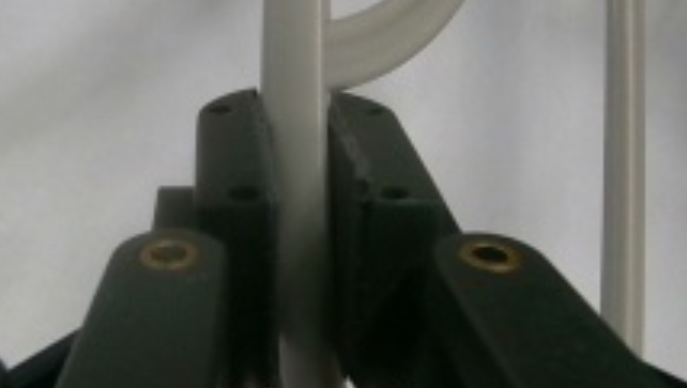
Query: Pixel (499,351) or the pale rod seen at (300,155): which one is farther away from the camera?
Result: pale rod seen at (300,155)
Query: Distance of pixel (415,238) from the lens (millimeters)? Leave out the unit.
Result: 87
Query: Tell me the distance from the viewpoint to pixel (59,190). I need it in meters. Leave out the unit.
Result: 0.142
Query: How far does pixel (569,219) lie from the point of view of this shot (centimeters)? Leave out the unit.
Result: 22.1
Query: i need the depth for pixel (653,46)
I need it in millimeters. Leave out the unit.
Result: 276
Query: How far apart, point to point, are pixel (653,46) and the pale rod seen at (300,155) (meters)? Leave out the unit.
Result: 0.215
